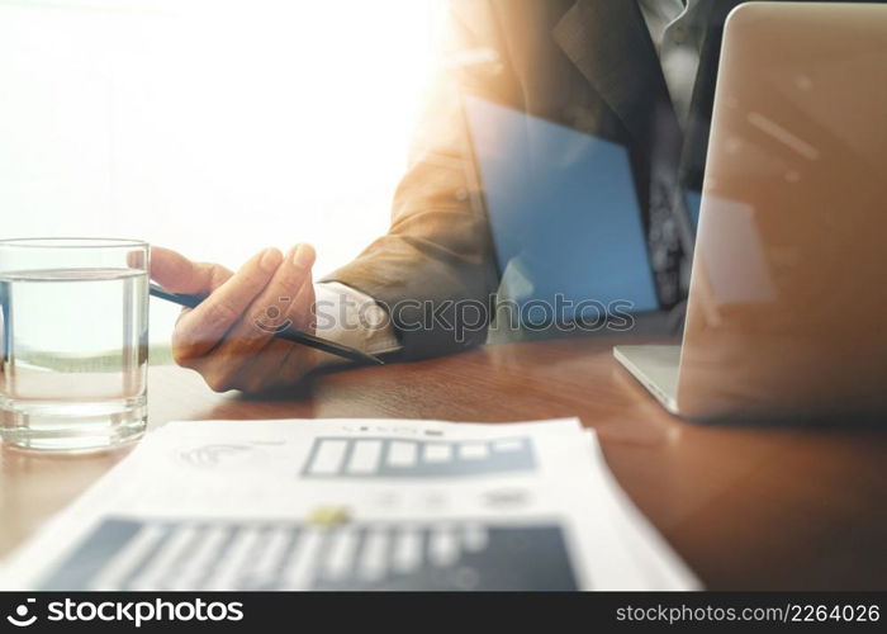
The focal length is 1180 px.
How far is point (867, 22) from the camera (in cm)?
49.4
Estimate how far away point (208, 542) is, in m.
0.403
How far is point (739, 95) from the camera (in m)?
0.499
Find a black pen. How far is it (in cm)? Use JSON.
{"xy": [280, 332], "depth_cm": 60.4}
